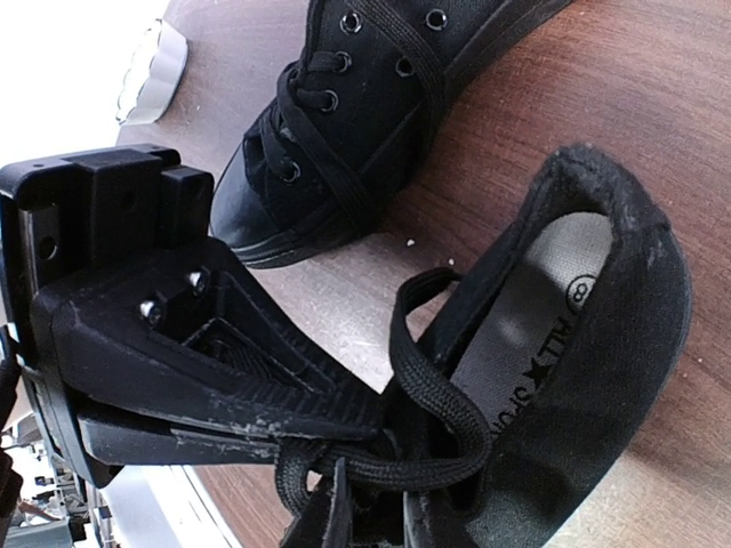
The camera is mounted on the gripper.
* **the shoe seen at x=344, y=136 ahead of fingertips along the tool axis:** 8.7 cm
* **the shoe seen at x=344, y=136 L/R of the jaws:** left
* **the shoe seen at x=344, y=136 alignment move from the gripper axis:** 1.2 cm left and 7.7 cm up
